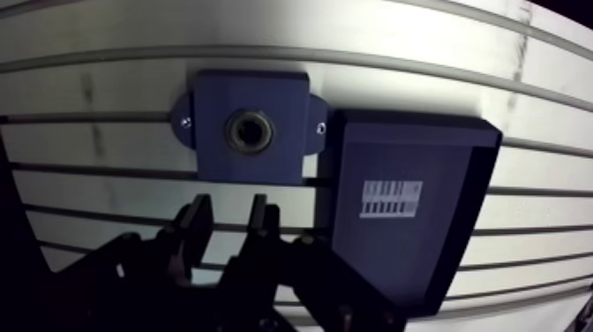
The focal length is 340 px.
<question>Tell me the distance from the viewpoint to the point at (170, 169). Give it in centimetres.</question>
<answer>26.2 centimetres.</answer>
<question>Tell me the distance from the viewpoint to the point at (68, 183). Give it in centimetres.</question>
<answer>26.7 centimetres.</answer>
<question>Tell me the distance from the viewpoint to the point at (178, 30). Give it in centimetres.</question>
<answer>21.0 centimetres.</answer>
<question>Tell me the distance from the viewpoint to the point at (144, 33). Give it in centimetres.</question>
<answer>20.9 centimetres.</answer>
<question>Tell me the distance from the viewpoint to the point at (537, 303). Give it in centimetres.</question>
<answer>36.6 centimetres.</answer>
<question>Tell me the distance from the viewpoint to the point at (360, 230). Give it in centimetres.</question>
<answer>28.6 centimetres.</answer>
